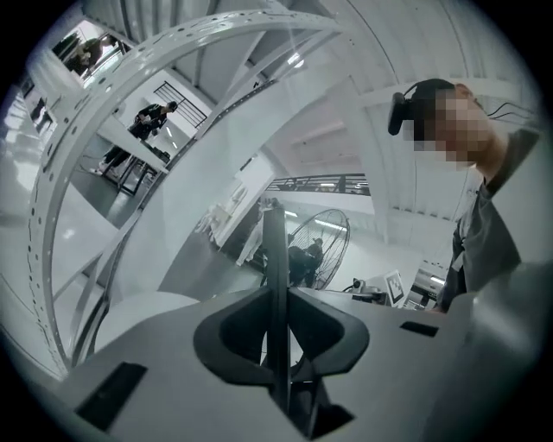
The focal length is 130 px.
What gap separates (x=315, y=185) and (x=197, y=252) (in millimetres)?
3801

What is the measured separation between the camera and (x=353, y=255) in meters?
2.985

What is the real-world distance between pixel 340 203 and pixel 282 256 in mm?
3200

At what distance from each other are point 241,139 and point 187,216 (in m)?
0.428

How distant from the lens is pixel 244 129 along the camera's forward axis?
54.1cm

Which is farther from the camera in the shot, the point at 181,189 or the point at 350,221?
the point at 350,221

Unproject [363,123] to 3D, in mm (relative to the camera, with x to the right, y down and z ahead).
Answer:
(1027, -1150, 1128)

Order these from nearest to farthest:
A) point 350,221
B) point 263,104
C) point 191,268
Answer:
point 263,104, point 191,268, point 350,221

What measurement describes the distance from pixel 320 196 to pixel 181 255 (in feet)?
11.605

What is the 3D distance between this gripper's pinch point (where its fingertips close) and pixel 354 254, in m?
3.607

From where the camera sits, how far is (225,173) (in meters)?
0.557

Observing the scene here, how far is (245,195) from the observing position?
2.943 metres

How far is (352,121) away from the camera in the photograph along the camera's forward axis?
114.4 centimetres

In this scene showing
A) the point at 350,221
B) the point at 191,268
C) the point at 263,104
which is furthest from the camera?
the point at 350,221

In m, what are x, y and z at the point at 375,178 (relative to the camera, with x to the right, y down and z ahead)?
(1.477, -0.645, 1.590)

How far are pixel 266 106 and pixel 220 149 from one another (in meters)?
0.354

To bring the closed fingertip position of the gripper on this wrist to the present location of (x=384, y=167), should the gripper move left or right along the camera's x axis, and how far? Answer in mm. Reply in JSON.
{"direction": "right", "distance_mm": 1580}

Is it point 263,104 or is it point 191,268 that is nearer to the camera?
point 263,104

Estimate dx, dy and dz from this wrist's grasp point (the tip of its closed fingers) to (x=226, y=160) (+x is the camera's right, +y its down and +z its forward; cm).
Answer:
(-22.2, -33.4, 43.1)

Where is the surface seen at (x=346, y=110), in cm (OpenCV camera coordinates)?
(78.7, -123.7, 107.3)

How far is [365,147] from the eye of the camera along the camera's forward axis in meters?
1.326

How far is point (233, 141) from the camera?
532 mm

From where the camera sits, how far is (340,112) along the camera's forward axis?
1.124 meters

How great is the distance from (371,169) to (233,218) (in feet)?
8.342

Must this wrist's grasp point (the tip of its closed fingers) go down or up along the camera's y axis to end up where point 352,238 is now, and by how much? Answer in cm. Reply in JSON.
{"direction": "down", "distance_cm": 39.8}

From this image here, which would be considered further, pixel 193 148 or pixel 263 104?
pixel 263 104

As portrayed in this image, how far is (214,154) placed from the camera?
506mm
